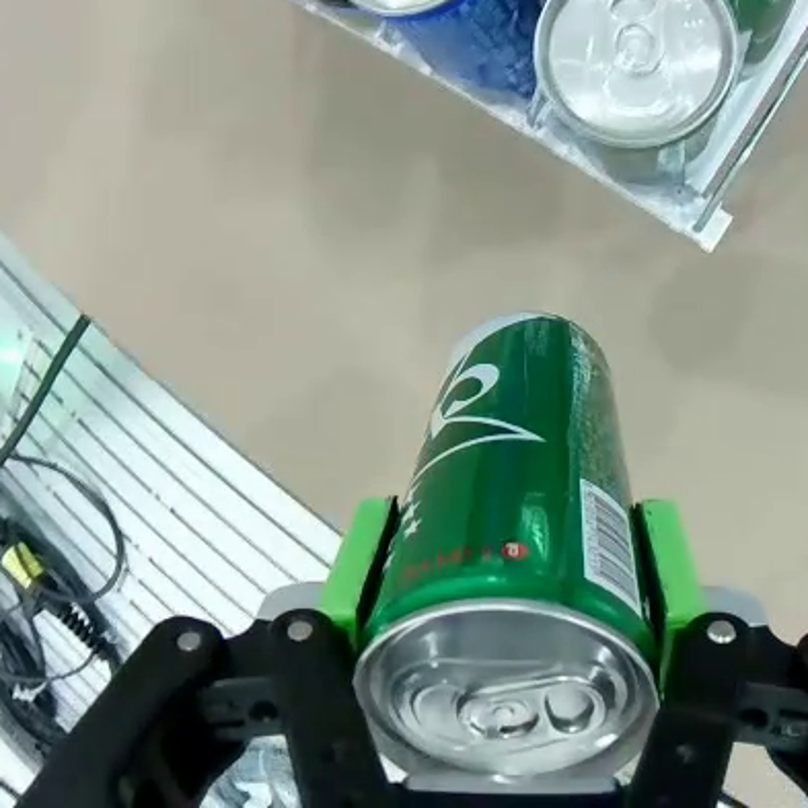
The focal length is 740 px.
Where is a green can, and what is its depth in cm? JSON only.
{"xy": [506, 658], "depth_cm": 9.9}
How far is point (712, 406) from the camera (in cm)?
32.4
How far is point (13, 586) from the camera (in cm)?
61.6
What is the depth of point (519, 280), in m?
0.339
